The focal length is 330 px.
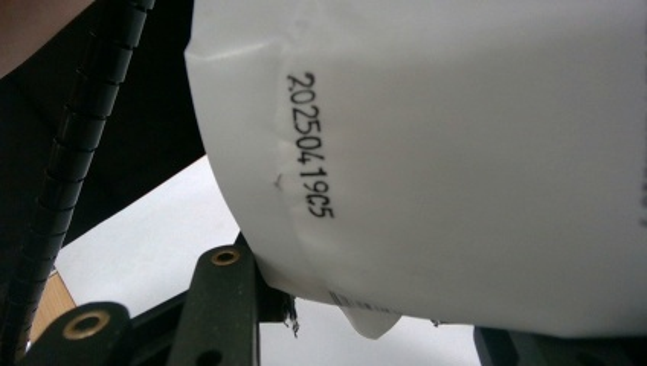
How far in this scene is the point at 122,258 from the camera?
0.315 m

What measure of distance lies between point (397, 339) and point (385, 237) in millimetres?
146

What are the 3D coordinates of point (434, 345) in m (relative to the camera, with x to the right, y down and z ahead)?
(0.059, 0.086, 0.175)

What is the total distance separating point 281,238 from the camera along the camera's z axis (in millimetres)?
71

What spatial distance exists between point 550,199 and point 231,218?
0.297 meters

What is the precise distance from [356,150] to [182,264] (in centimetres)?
27.1

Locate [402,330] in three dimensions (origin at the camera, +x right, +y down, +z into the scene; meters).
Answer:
(0.045, 0.083, 0.186)

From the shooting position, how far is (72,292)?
11.67 inches

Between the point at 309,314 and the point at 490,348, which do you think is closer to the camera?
the point at 490,348

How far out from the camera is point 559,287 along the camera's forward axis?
2.08 inches

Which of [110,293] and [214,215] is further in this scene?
[214,215]

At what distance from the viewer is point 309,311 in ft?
0.696

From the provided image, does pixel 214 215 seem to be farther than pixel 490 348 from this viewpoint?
Yes

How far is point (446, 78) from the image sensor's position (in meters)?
0.048

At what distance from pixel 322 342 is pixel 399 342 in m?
0.044

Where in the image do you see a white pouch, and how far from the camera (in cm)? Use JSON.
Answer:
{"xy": [460, 153], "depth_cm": 5.1}

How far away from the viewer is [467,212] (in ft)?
0.178

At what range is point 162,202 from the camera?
382 millimetres
